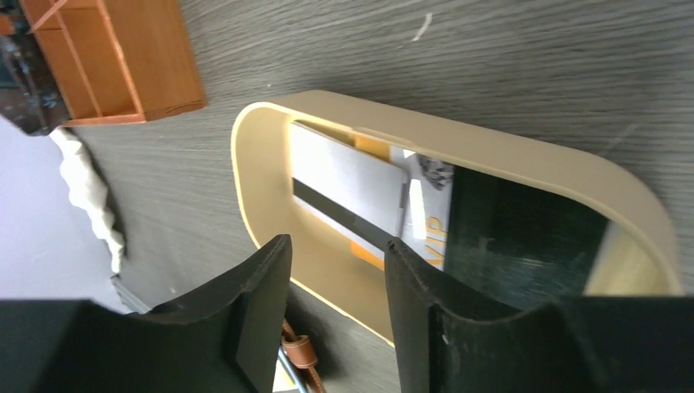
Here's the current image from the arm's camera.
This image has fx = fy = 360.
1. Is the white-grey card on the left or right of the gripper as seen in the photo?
Right.
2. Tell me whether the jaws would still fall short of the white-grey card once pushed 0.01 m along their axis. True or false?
True.
